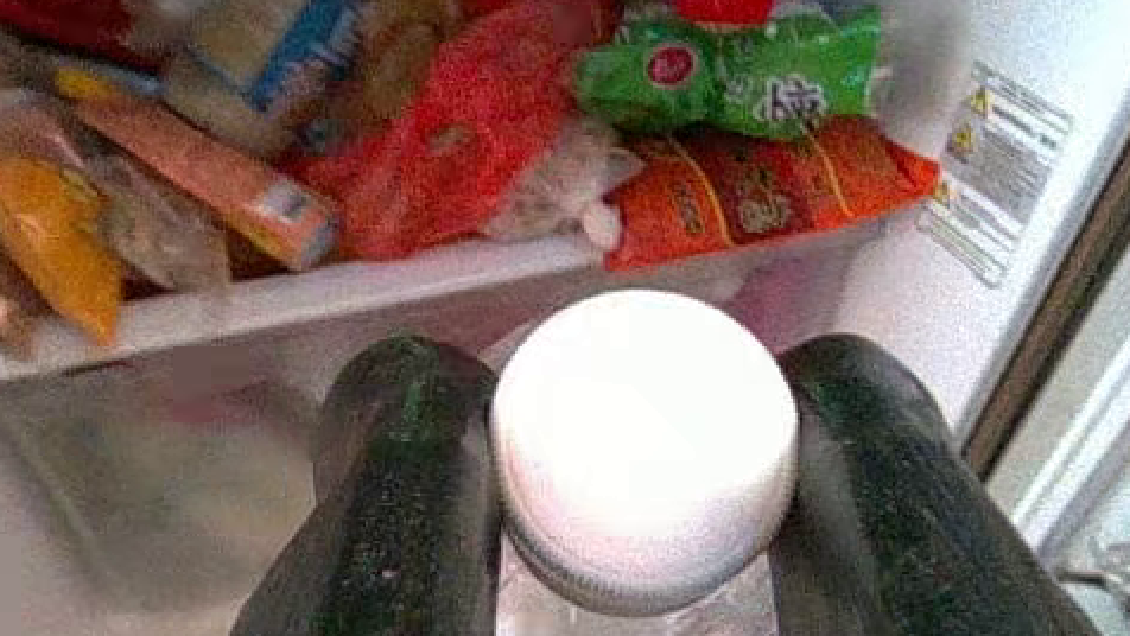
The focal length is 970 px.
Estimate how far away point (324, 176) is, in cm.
54.9
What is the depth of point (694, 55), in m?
0.523
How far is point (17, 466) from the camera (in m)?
0.546
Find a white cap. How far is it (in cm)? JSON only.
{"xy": [639, 416], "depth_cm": 8.5}
